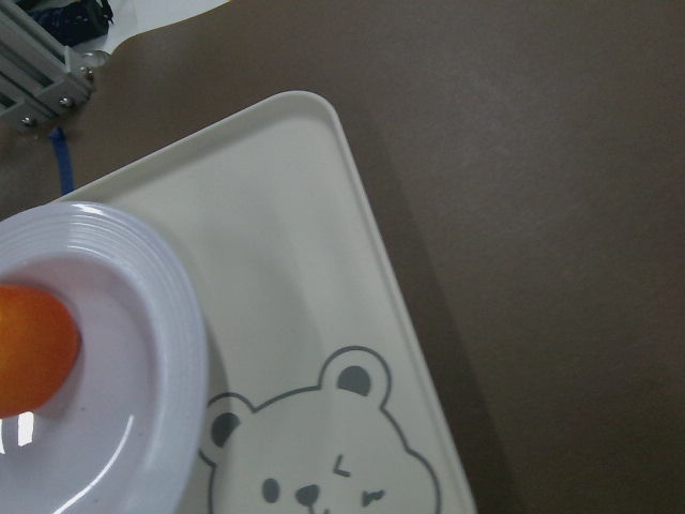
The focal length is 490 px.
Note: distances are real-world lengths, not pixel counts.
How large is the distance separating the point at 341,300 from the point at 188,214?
4.49 inches

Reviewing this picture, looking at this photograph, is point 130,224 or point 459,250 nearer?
point 459,250

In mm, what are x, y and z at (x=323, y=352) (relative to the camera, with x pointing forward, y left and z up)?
(245, 10, -48)

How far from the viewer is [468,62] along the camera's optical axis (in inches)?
10.81

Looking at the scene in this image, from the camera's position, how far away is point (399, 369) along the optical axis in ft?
0.757

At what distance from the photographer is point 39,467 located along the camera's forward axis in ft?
0.882

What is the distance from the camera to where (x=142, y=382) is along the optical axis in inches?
10.54

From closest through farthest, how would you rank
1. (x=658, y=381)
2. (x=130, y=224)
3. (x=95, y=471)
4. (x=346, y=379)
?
(x=658, y=381)
(x=346, y=379)
(x=95, y=471)
(x=130, y=224)

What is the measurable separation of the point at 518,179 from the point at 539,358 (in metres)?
0.087

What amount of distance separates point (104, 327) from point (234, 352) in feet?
0.282

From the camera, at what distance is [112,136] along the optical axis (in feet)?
1.118

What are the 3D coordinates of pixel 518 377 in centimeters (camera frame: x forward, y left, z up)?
(21.6, -7.6, -5.3)

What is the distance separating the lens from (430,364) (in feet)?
0.750

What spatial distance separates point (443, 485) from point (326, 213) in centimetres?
14.5

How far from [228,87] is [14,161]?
178mm

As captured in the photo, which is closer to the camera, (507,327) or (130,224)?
(507,327)

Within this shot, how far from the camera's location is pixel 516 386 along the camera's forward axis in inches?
8.45

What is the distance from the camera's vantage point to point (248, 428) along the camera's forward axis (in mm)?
243

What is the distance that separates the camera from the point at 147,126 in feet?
1.095

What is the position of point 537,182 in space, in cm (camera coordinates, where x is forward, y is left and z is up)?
(24.1, -9.4, 3.5)

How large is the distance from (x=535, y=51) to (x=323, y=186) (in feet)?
0.441

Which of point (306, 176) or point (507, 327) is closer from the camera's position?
point (507, 327)

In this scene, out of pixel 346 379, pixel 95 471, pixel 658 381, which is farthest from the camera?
pixel 95 471
